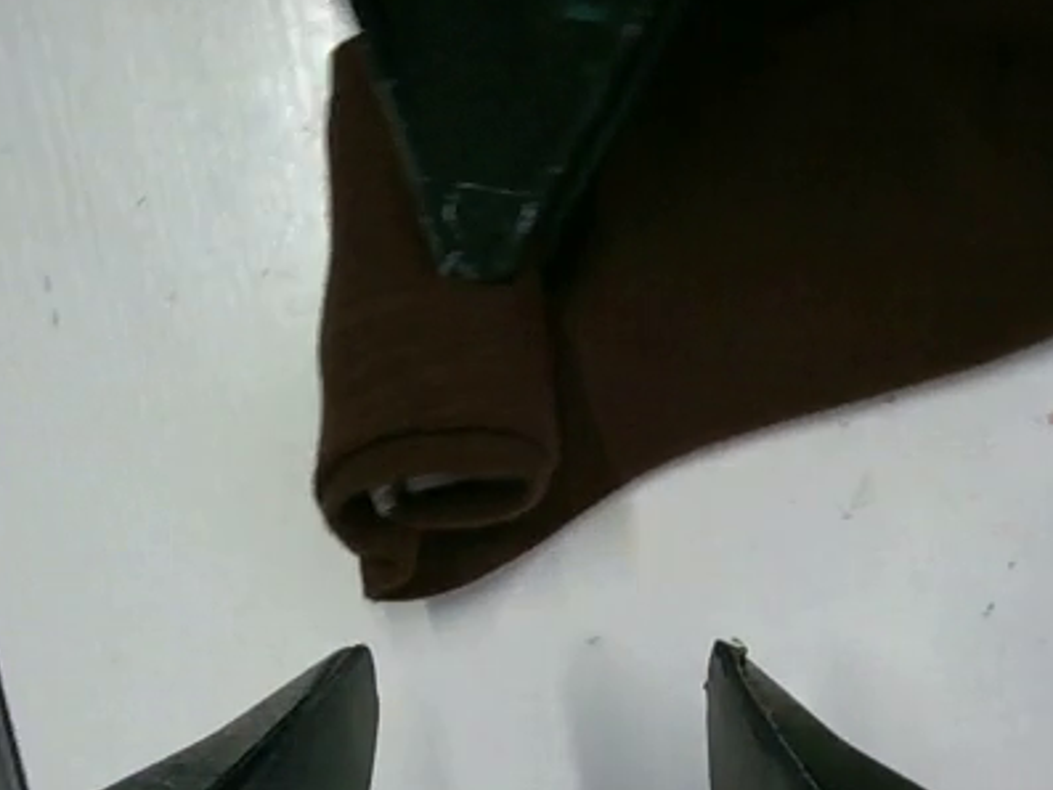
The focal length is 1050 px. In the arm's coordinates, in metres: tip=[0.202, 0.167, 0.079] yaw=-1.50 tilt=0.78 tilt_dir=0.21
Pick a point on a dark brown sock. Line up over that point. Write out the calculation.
Dark brown sock: at (927, 139)
Spot straight below the gripper: (597, 598)
Error right in the picture ≈ 0.064 m
Error up in the picture ≈ 0.090 m
Picture right, in the arm's axes = (cos(yaw), sin(yaw)) = (cos(-1.50), sin(-1.50)) = (0.071, -0.997)
Picture up, in the arm's axes = (-sin(yaw), cos(yaw)) = (0.997, 0.071)
Move = error right × picture right + error up × picture up = 0.064 × (0.071, -0.997) + 0.090 × (0.997, 0.071) = (0.094, -0.057) m
New position = tip + move = (0.202, 0.167) + (0.094, -0.057) = (0.296, 0.110) m
Distance to move = √(0.094² + (-0.057)²) = 0.110 m
Lined up before the move (within 0.02 m)? 0.110 ≥ 0.02, so no
